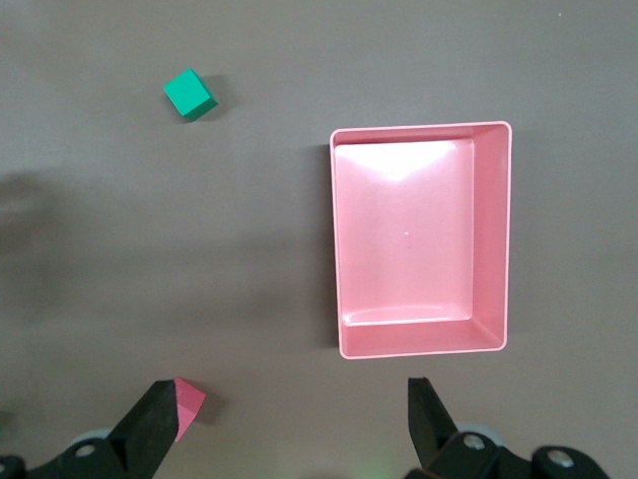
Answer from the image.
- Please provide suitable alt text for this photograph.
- A robotic gripper is positioned above a grey surface holding an empty pink bin and a small green block.
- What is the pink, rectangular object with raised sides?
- It is an empty, open-topped bin.
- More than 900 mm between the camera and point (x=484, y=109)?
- no
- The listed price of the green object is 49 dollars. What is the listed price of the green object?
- The listed price of the green object is 49 dollars.
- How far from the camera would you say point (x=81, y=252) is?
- 633 mm
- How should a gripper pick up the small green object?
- Grasp it gently by opposite sides.
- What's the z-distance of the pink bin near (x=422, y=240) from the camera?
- 634 mm
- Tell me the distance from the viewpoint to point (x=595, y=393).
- 681 mm
